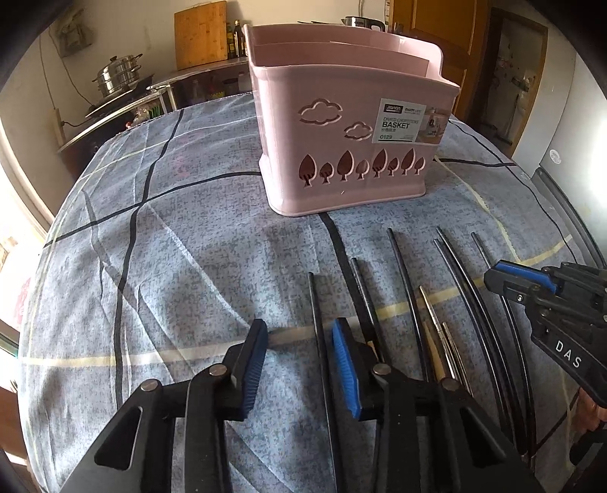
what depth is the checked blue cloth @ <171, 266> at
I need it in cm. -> 14.7
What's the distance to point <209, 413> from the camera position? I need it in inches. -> 2.2
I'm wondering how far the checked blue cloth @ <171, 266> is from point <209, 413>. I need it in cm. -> 12.0
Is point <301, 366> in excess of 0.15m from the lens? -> no
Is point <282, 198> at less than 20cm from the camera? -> yes
